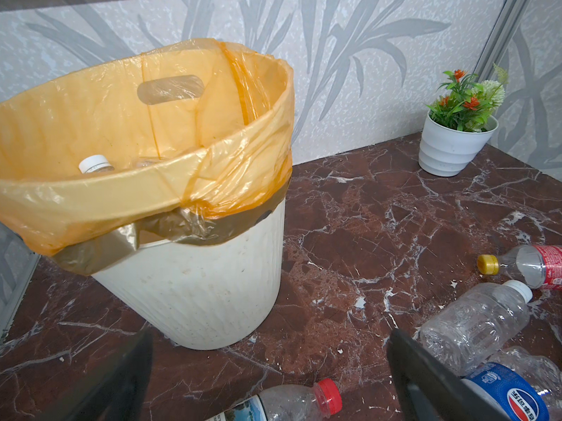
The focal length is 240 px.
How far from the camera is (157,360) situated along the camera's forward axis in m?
0.327

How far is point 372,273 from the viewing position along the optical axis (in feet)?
1.355

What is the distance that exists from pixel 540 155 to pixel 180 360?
905 millimetres

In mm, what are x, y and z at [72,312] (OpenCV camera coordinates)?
(-348, 159, 376)

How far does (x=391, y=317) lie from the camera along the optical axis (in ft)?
1.191

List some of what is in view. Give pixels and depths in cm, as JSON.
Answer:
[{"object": "red-capped bottle", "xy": [298, 401], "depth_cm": 25.8}]

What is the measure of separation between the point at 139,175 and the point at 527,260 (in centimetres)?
51.3

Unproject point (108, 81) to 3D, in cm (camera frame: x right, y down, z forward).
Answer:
(-21.2, -14.8, 27.8)

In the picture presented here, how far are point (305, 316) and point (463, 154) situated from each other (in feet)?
1.532

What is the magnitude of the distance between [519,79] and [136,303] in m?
0.927

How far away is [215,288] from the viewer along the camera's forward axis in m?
0.222

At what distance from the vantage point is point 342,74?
1.852ft

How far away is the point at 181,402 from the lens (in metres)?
0.295

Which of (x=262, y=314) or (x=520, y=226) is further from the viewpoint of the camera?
(x=520, y=226)

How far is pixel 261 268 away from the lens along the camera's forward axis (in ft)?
0.851

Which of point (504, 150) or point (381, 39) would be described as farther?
point (504, 150)

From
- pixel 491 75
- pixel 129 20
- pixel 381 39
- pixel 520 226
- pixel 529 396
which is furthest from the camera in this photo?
pixel 491 75

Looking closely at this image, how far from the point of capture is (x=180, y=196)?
13.7 cm
